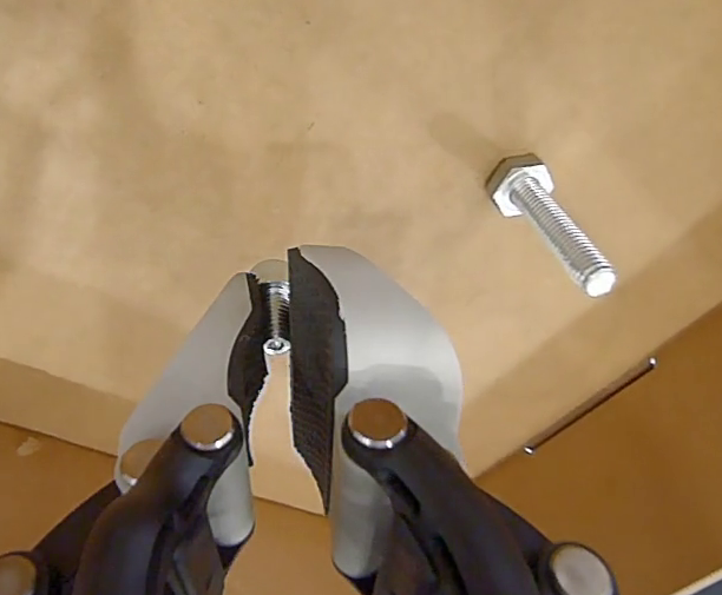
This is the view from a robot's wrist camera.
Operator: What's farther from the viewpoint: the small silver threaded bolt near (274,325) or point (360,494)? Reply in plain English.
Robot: The small silver threaded bolt near (274,325) is the more distant one.
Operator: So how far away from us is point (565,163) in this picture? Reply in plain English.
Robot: Somewhere near 140mm.
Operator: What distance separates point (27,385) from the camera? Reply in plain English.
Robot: 153mm from the camera.
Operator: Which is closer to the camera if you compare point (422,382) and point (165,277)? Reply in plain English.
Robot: It's point (422,382).
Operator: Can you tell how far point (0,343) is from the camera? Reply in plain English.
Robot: Point (0,343) sits about 142mm away.
